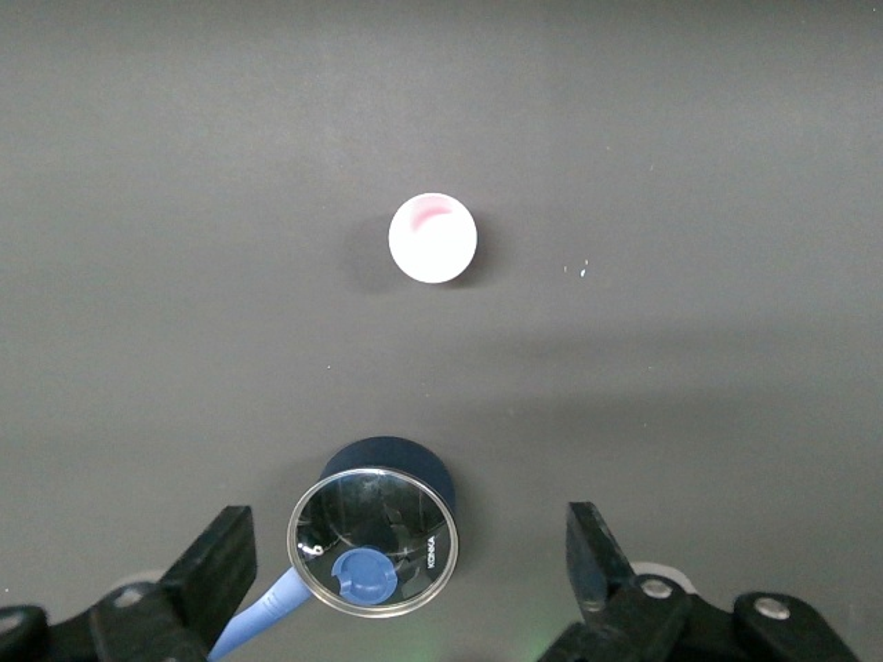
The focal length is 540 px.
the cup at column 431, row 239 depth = 51 cm
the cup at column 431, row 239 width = 8 cm
